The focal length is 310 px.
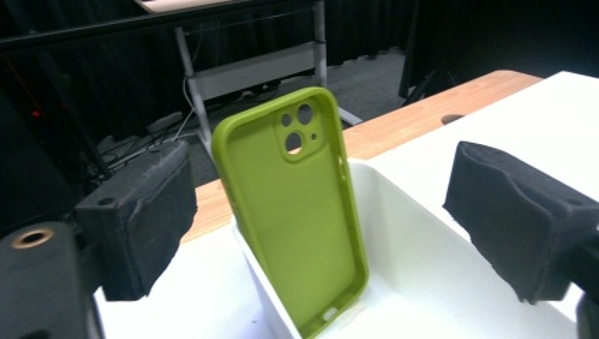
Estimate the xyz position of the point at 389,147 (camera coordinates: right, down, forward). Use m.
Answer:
(0.120, -0.030, 0.411)

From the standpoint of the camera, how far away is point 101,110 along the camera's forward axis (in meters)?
1.611

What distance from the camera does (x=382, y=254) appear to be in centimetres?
21.9

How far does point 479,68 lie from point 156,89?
64.84 inches

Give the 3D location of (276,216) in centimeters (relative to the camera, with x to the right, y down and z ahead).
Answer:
(-1.3, 2.7, 17.7)

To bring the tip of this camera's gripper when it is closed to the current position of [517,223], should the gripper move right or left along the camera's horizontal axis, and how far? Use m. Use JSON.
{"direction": "right", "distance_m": 0.042}

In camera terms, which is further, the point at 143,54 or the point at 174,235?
the point at 143,54

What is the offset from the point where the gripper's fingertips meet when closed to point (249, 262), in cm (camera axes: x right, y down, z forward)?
(-3.5, 4.5, 4.5)

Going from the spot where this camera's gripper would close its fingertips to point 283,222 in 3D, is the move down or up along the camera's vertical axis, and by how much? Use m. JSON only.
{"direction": "down", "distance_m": 0.029}

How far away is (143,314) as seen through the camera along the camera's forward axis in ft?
0.736

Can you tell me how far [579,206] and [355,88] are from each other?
2129 millimetres

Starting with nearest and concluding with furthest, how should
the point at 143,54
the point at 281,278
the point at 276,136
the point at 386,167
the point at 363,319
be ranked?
the point at 276,136, the point at 281,278, the point at 363,319, the point at 386,167, the point at 143,54

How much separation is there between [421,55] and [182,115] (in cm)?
137.2

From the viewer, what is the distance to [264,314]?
0.219 meters

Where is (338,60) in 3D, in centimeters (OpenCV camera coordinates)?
(30.4, -85.6, 238.4)

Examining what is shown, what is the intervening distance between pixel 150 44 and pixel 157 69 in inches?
5.40

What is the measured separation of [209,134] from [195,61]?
44.1 cm

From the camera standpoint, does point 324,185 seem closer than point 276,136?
No

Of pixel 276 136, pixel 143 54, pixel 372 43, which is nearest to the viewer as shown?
pixel 276 136

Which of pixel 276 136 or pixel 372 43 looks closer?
pixel 276 136

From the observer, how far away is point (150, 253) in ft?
0.234

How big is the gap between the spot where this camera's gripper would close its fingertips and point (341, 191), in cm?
9.4

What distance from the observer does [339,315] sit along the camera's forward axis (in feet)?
0.701

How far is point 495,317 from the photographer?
14.6cm

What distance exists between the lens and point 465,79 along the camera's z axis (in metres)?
1.421

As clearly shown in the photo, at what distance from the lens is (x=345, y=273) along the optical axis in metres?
0.221

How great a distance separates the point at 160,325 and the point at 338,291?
129mm
